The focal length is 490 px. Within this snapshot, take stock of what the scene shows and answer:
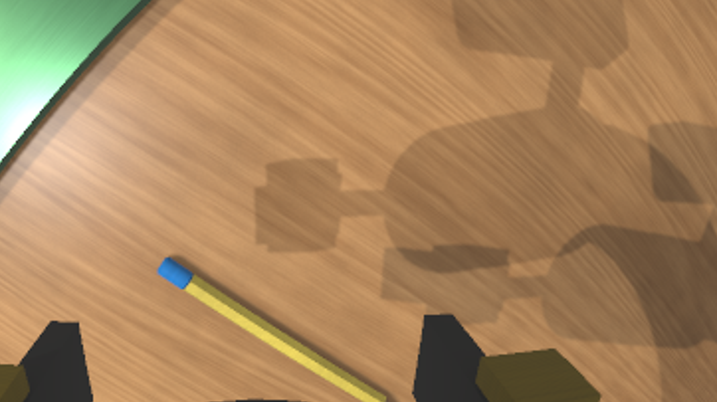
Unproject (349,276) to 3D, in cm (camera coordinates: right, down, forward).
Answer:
(-0.4, 3.4, 22.3)

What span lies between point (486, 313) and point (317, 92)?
13.8cm

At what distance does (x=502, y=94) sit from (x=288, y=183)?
105 mm

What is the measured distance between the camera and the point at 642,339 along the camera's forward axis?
0.910 feet

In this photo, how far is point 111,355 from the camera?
0.684 feet

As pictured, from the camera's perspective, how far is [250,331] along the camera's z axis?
21.1cm

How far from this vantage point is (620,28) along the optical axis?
22.2cm

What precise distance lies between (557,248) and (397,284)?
8.9 centimetres

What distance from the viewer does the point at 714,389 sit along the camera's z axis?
1.042 feet

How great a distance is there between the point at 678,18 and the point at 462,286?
19.5 centimetres

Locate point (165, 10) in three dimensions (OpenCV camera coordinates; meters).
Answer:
(-0.074, -0.078, 0.178)

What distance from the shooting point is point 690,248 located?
26.8cm

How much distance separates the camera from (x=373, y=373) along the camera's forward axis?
23.9cm

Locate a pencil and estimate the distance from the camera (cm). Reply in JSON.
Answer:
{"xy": [270, 333], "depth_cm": 21.3}

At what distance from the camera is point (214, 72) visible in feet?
0.62
